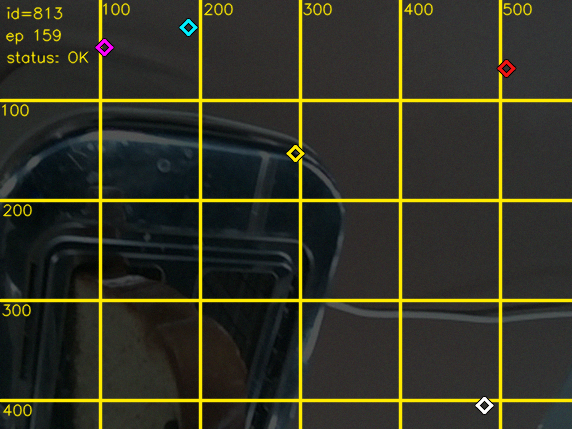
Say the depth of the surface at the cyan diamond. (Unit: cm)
38.4 centimeters.
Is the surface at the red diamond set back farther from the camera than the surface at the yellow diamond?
Yes.
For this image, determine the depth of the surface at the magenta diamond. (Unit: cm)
36.4 centimeters.
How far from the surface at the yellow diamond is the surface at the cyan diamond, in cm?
18.4 centimeters.
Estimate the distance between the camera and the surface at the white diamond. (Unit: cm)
68.2 centimeters.
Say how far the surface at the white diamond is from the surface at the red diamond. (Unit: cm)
38.9 centimeters.
